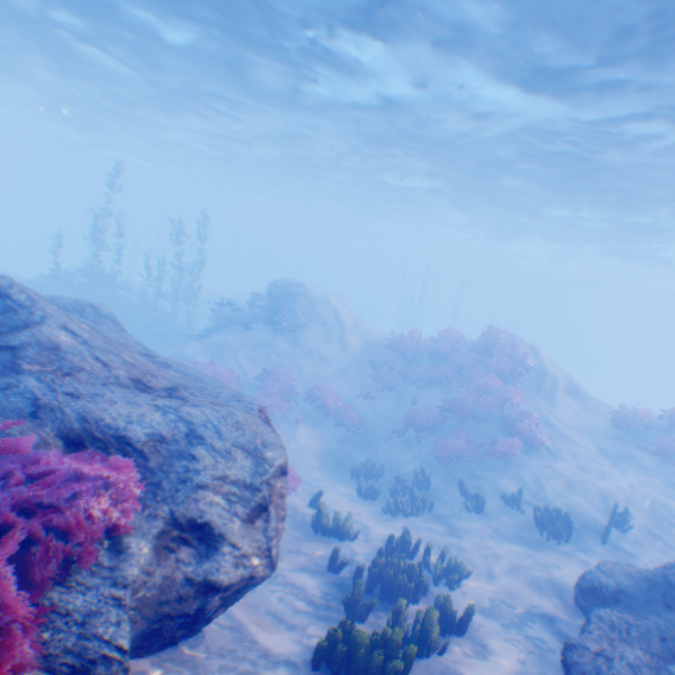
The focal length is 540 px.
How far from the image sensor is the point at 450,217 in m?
47.2

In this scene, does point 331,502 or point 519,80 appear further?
point 519,80

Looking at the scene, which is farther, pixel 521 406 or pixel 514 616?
pixel 521 406

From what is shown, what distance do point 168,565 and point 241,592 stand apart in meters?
1.36

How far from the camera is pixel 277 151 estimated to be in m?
38.7

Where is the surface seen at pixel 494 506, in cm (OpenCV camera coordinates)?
(456, 491, 1472)

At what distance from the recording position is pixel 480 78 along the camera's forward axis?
19030 millimetres

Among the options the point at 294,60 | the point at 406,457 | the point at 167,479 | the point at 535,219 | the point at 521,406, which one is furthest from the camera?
the point at 535,219

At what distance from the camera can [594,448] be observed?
58.9 feet

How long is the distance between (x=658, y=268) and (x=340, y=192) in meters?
29.2

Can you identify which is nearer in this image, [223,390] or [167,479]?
[167,479]

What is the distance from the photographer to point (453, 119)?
23.6m

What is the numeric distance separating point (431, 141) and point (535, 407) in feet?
47.9

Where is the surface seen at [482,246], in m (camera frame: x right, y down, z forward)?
(16.50, -9.81, 60.33)

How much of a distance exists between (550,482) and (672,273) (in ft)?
136

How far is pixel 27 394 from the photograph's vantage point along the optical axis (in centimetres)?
619

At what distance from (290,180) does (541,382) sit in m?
33.1

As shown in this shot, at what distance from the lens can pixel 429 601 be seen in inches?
360

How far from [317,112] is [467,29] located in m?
12.6

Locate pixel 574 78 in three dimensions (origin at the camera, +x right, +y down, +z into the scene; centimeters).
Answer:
(749, -797, 1709)

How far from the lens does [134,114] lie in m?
38.6

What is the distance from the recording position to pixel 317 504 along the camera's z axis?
1138 cm

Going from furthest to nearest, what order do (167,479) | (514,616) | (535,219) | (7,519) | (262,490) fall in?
(535,219) > (514,616) > (262,490) > (167,479) > (7,519)
